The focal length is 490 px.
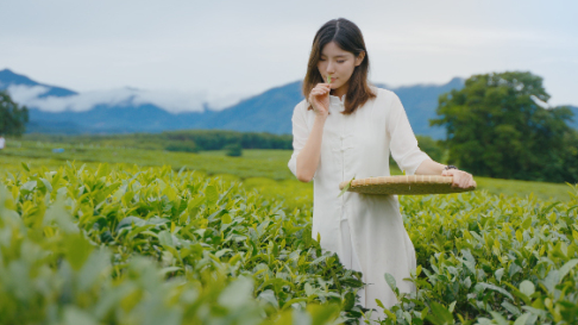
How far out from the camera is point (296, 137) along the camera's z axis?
3.36 meters

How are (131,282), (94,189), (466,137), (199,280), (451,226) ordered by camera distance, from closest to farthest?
(131,282) < (199,280) < (94,189) < (451,226) < (466,137)

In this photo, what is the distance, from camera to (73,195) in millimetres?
2167

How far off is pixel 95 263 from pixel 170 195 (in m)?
1.46

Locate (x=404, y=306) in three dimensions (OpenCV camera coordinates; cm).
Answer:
(66, 82, 289)

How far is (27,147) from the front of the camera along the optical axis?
94.7 ft

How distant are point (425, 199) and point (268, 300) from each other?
11.7 feet

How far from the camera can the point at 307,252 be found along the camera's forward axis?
281 cm

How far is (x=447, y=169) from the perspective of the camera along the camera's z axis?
2.74 m

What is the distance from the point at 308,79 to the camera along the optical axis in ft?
11.4

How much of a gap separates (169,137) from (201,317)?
4903cm

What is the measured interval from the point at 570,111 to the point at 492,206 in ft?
134

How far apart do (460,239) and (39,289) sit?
2.80m

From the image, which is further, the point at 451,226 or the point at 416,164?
the point at 451,226

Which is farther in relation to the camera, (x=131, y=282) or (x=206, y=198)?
(x=206, y=198)

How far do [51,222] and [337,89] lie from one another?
2.20 meters

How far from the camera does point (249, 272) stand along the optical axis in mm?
2213

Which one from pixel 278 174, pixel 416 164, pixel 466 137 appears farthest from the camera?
pixel 466 137

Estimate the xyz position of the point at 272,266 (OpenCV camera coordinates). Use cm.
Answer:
(-8, 53, 253)

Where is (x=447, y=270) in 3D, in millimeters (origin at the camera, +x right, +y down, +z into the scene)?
(856, 582, 2718)

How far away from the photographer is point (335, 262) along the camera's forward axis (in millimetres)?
3038

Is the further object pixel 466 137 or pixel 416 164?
pixel 466 137

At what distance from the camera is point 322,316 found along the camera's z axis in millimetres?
1119
